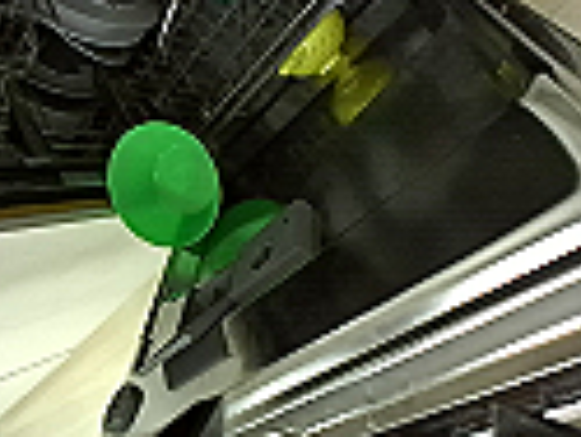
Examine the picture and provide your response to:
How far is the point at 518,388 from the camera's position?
15.9 centimetres

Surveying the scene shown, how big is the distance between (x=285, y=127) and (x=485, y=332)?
20.32 inches

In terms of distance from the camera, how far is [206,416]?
9.6 centimetres

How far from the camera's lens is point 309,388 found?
21.4 centimetres

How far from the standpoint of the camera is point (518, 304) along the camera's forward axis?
0.523ft

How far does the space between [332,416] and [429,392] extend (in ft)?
0.175

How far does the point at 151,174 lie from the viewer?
2.173 feet

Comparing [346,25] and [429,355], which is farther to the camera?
[346,25]

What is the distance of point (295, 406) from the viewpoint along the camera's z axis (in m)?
0.218

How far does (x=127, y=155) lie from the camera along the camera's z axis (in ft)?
2.058

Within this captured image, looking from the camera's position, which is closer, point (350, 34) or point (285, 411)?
point (285, 411)

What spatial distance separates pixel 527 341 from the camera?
156 mm

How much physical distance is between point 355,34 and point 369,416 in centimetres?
54.6

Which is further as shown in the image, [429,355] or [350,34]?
[350,34]

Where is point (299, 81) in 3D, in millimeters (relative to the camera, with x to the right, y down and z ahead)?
(15, -209, 638)

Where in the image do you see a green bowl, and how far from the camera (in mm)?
(160,183), 669 mm

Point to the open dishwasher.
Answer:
(402, 220)

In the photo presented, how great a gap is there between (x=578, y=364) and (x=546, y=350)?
1.1 cm

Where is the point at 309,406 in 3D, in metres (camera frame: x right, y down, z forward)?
(0.010, 0.097, 0.215)
